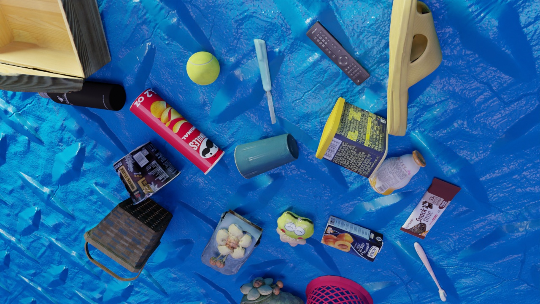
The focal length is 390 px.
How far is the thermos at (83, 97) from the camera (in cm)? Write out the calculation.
Edge pixels: (38, 92), (125, 103)
Real size across the line of sight ≈ 20.5 cm
Size in the image = √((125 - 38)² + (103 - 92)²) = 88 px
Distance = focal length × real size / size in the image = 390 × 20.5 / 88 = 90.9 cm
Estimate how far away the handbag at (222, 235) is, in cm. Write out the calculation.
Edge pixels: (245, 218), (217, 271)
Real size across the line of sight ≈ 15.4 cm
Size in the image = √((245 - 217)² + (271 - 218)²) = 60 px
Distance = focal length × real size / size in the image = 390 × 15.4 / 60 = 100.1 cm
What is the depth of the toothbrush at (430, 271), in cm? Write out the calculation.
Edge pixels: (415, 242), (446, 301)
Real size across the line of sight ≈ 15.4 cm
Size in the image = √((446 - 415)² + (301 - 242)²) = 67 px
Distance = focal length × real size / size in the image = 390 × 15.4 / 67 = 89.6 cm
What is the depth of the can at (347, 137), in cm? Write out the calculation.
Edge pixels: (324, 128), (387, 153)
Real size across the line of sight ≈ 12.5 cm
Size in the image = √((387 - 324)² + (153 - 128)²) = 68 px
Distance = focal length × real size / size in the image = 390 × 12.5 / 68 = 71.7 cm
